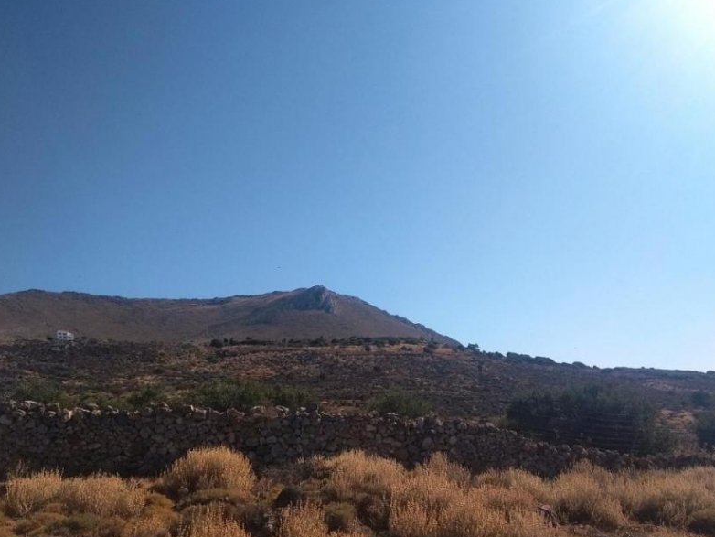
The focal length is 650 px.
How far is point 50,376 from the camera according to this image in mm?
35806

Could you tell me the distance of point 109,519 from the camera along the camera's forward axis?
10672 millimetres

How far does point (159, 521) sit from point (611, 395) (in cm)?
2231

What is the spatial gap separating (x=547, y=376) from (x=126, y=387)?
105ft

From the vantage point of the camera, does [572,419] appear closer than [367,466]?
No

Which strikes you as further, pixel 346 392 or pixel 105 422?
pixel 346 392

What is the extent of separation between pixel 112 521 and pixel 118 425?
5.81m

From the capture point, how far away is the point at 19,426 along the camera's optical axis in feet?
50.0

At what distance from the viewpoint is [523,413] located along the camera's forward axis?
26.7 metres

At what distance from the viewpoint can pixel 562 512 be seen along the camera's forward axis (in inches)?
513

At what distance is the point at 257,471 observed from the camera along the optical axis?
15687 mm

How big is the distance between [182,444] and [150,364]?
29.1 meters

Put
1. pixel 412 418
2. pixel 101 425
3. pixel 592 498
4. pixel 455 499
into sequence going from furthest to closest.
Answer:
pixel 412 418
pixel 101 425
pixel 592 498
pixel 455 499

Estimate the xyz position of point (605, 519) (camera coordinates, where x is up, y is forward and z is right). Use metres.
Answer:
(-4.90, 12.65, 4.85)

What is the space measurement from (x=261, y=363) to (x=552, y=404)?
2453 cm

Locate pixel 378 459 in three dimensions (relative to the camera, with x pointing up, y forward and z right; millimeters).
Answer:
(-4554, 15379, 512)

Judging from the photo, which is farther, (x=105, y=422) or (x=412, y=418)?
(x=412, y=418)

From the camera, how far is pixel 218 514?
1070 cm

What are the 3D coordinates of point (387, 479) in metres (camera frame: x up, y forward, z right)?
(-4.28, 13.07, 0.60)

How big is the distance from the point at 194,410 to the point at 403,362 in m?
33.4

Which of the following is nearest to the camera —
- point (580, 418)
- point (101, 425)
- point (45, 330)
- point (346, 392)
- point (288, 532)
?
point (288, 532)

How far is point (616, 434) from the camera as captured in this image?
23464mm

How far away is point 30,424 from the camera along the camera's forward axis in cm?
1533
